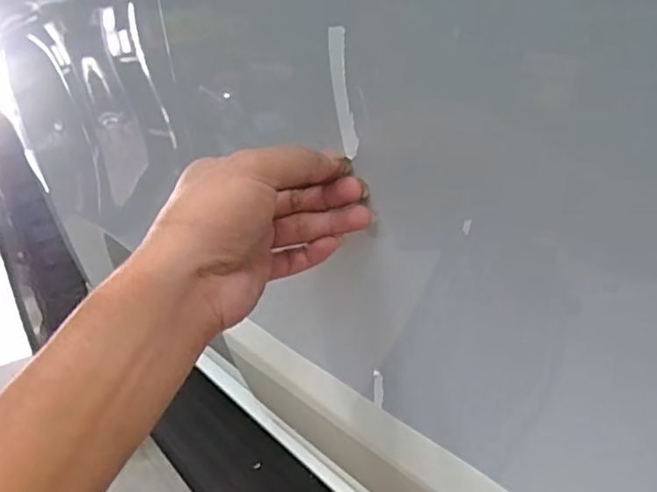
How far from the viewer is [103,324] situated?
0.883ft

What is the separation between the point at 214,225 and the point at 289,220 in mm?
88

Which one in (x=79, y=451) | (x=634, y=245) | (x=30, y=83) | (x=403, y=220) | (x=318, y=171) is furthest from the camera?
(x=403, y=220)

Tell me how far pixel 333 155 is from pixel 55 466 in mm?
205

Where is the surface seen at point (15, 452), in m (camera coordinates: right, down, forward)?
(-0.128, 0.084, 0.247)

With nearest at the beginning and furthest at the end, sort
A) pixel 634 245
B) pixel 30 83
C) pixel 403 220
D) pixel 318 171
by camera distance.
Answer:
pixel 318 171
pixel 634 245
pixel 30 83
pixel 403 220

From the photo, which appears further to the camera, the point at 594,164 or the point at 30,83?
the point at 30,83

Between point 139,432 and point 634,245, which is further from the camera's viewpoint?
point 634,245

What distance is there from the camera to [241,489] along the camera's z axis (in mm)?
773

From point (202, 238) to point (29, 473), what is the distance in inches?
4.74

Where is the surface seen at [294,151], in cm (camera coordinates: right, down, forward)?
(-1.8, -5.0, 31.7)

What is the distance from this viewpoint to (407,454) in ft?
1.282

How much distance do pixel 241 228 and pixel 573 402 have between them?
0.521 meters

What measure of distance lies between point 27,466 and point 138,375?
0.178 feet

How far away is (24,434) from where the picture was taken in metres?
0.249

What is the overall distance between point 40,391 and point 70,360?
17 mm

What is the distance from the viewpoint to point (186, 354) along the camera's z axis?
287mm

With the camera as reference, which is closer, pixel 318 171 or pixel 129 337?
pixel 129 337

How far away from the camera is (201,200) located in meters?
0.283

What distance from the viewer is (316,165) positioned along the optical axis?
328mm

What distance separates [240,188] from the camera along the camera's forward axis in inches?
11.38

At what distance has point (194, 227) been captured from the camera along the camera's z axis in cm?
27.9

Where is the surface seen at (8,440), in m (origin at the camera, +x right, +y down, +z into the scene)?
(-0.131, 0.080, 0.248)
